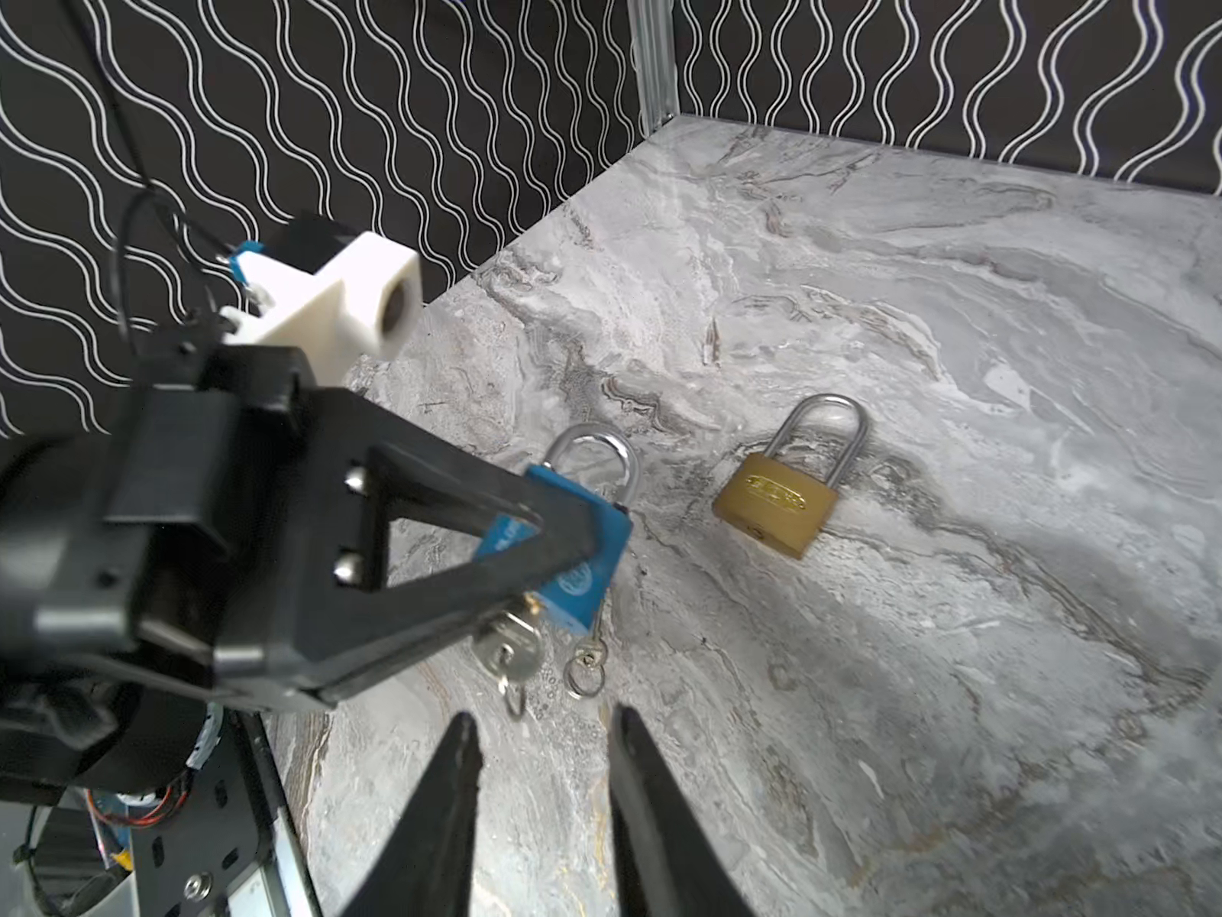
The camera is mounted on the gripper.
In a depth map from this camera where larger values mean farther, would the blue padlock at column 572, row 597 have a larger value than the brass padlock at column 776, row 504?
Answer:
no
A laser rangefinder at the camera fires one pulse that strikes both the blue padlock at column 572, row 597 and the brass padlock at column 776, row 504. Does the reflection off the blue padlock at column 572, row 597 come back later?
Answer:
no
Which side of the blue padlock at column 572, row 597 would I tap, left or right as seen in the image, to move it farther from the brass padlock at column 776, row 504?
Answer:
right
If I put my fingers on the left side of the brass padlock at column 776, row 504, from the camera's view, are they between the brass padlock at column 776, row 504 and the blue padlock at column 572, row 597?
Answer:
yes
